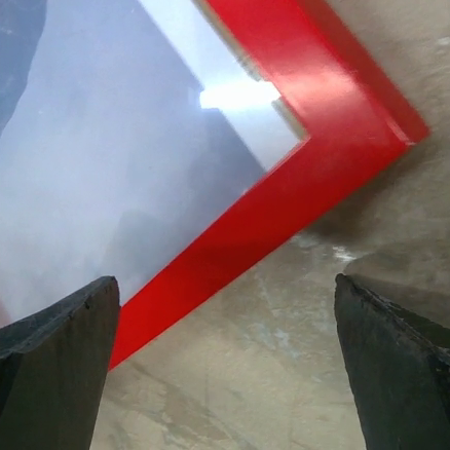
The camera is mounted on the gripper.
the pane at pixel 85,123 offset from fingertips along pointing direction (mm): 89
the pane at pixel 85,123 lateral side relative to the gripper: left
